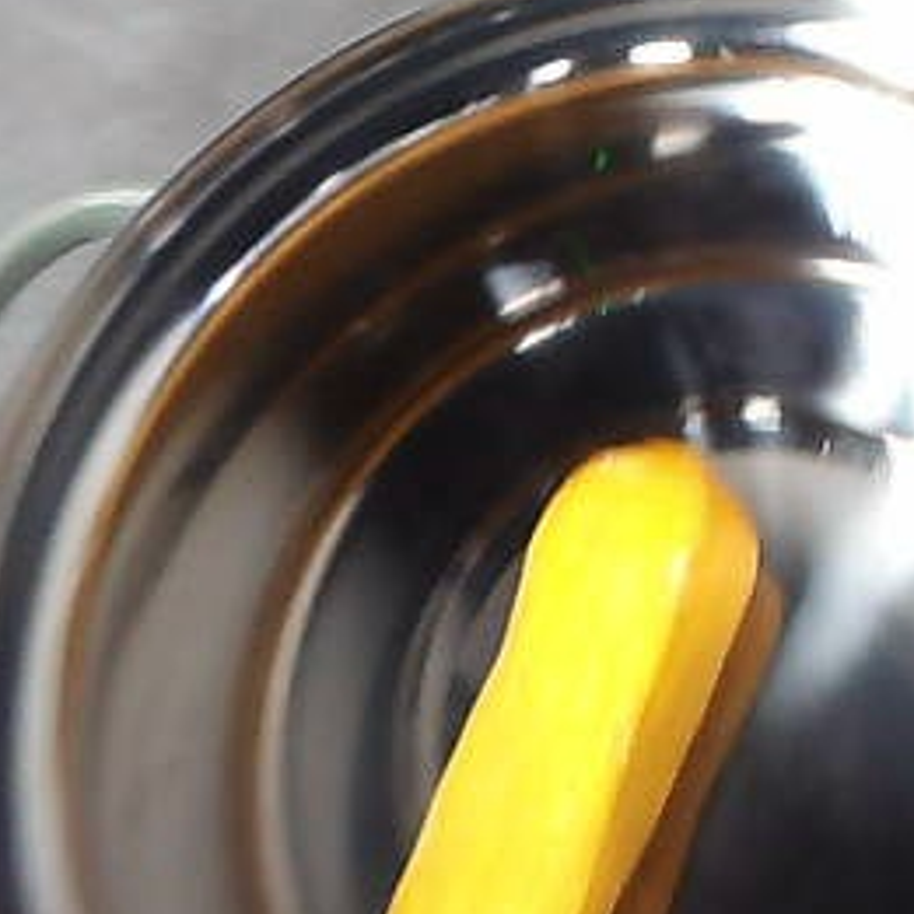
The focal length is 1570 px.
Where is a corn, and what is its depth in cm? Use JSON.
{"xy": [569, 758], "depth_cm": 27.6}
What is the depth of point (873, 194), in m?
0.282
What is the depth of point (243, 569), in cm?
29.0
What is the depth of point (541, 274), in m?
0.308
